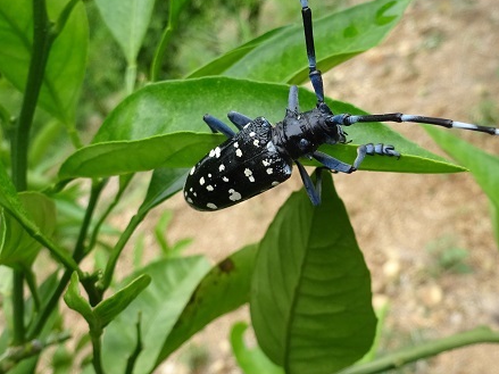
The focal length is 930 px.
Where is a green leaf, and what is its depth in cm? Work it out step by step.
Pixel: (252, 104)
Endpoints: (123, 100), (457, 168)
Apparent size = sqrt((457 - 123)^2 + (168 - 100)^2) = 341 px
Physical size: about 5.3 cm
Distance = focal length * physical size / apparent size = 930 * 5.3 / 341 = 14.5 cm
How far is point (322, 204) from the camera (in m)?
0.156
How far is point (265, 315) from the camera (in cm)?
17.3
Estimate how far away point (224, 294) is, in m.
0.188
